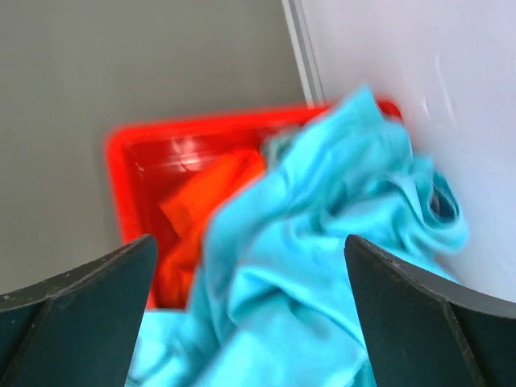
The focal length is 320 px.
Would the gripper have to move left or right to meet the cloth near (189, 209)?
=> left
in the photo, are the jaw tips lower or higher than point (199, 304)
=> higher
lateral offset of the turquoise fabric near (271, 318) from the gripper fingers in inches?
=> right: 0.5 inches
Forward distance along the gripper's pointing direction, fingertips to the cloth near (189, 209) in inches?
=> 4.3 inches
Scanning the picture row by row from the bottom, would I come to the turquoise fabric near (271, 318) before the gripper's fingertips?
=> yes
